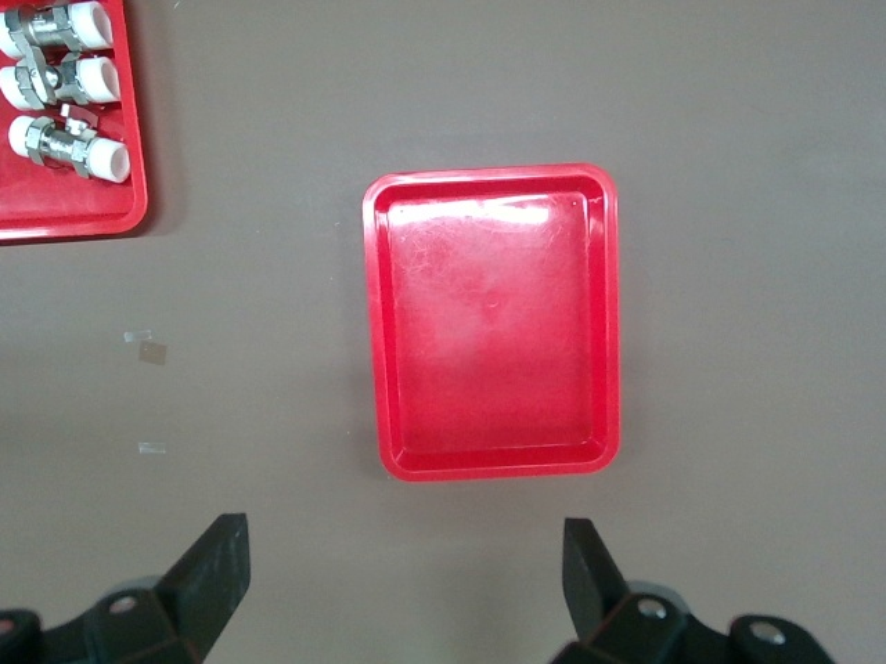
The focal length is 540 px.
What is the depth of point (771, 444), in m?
0.618
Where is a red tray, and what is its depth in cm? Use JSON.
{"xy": [493, 262], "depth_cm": 59.0}
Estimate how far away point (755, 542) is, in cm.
63.4
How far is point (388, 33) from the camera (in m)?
0.559
